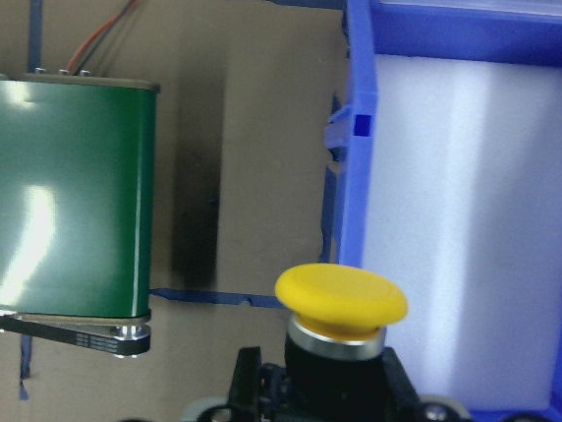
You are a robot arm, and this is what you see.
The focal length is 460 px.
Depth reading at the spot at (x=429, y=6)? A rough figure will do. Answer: ~28 centimetres
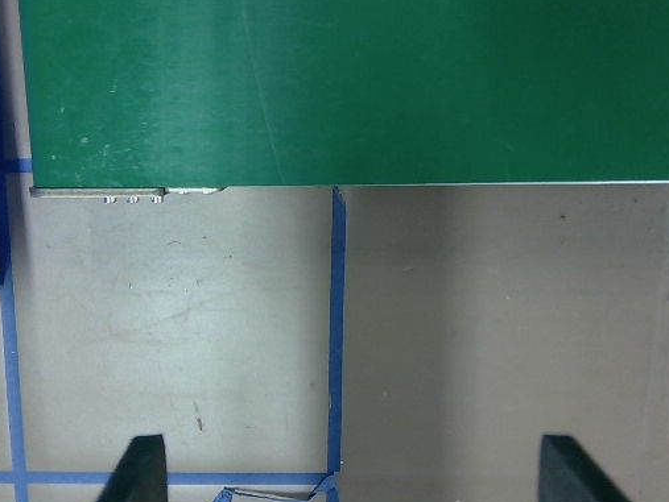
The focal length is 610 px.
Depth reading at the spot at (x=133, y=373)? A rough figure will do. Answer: ~45 centimetres
